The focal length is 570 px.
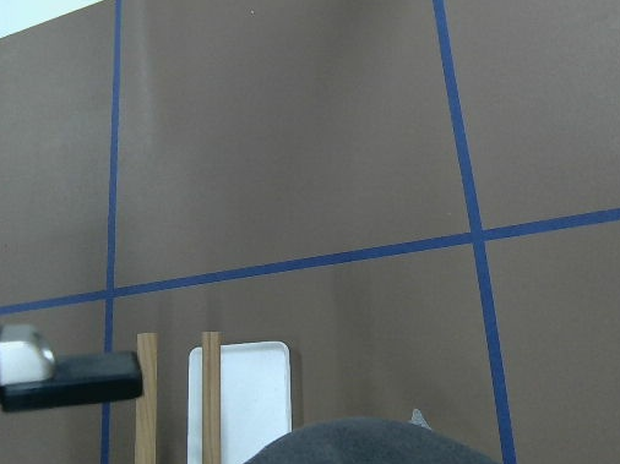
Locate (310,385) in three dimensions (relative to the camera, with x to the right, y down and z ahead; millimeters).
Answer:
(1, 143, 526)

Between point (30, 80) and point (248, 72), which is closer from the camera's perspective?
point (248, 72)

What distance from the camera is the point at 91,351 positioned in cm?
63.4

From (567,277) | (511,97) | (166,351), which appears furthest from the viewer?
(166,351)

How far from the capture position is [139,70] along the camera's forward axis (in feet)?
2.327

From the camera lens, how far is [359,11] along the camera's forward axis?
61.4 cm

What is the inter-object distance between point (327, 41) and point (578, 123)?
0.270 metres

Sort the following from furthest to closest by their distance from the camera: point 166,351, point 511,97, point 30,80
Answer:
1. point 30,80
2. point 166,351
3. point 511,97

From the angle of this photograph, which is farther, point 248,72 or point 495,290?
point 248,72

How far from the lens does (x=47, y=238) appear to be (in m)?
0.693

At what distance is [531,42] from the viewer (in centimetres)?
53.6

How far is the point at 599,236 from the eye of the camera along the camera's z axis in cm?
47.0

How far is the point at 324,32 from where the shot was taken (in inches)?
24.53

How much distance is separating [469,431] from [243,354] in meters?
0.222

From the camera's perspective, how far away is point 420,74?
56.9cm

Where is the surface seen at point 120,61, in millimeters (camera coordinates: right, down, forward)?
(-240, -216, 725)

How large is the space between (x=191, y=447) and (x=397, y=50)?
44.8 cm

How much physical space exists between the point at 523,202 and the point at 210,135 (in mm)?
343

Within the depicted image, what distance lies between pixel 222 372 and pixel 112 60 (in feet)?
1.418

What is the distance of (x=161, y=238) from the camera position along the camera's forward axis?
632 millimetres

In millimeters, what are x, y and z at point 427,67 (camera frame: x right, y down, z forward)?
(116, -162, 568)

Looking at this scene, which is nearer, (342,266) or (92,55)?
(342,266)

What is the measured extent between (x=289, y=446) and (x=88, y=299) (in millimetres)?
515
